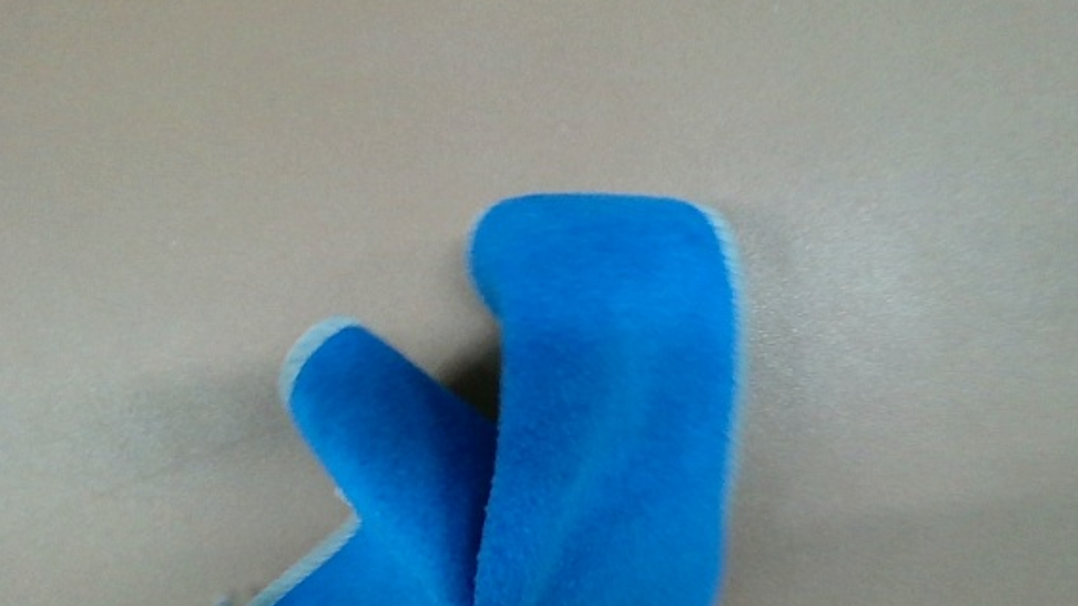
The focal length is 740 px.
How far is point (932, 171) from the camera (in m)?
0.207
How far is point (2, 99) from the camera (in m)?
0.237
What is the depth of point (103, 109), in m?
0.234
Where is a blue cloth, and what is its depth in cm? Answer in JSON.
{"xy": [560, 527], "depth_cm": 16.4}
